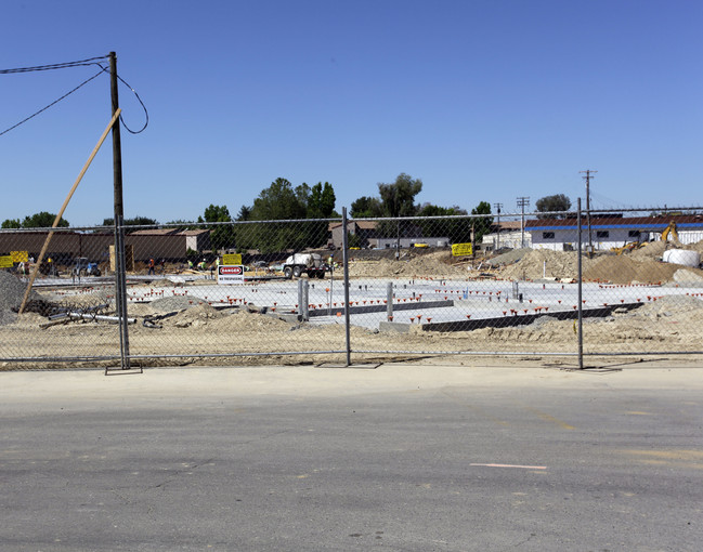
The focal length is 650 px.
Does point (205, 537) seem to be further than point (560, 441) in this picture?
No

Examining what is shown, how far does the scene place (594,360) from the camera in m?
10.4

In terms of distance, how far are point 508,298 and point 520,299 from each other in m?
2.65

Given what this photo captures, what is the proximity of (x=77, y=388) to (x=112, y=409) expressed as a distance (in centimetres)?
169

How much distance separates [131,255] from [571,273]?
129ft

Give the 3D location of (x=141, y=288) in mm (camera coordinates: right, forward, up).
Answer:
(-12291, 37938, -729)

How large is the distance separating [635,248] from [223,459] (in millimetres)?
56672

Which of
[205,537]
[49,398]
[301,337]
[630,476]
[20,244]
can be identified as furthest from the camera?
[20,244]

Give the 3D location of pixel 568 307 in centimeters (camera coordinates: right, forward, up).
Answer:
(761, 2278, -112)

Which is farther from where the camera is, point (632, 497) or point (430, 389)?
point (430, 389)

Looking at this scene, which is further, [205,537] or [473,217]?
[473,217]

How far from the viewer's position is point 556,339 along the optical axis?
14.7 meters

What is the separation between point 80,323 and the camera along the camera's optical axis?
686 inches

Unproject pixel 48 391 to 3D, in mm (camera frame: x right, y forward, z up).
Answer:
(-4238, 9062, -1612)

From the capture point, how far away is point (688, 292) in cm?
3038

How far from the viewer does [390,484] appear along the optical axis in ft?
16.7

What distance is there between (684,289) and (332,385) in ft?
96.3

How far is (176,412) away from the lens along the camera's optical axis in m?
7.62

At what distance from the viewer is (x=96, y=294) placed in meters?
26.1

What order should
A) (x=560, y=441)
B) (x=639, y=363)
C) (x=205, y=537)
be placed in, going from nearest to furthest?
(x=205, y=537) → (x=560, y=441) → (x=639, y=363)

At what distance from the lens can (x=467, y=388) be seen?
860cm

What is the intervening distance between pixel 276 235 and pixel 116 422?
56.2ft

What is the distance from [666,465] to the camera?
5.39 meters
